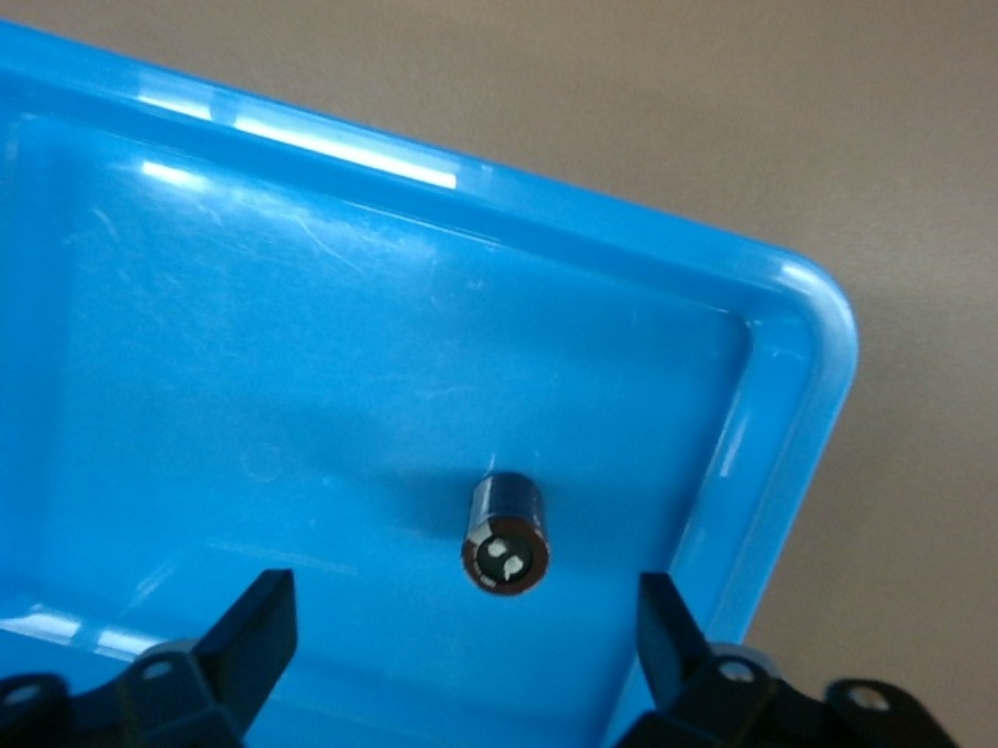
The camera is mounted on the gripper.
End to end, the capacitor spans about 2 in.
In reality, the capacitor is 1 in wide.
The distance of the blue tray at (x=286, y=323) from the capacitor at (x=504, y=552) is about 5 in.
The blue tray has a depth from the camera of 9 in.
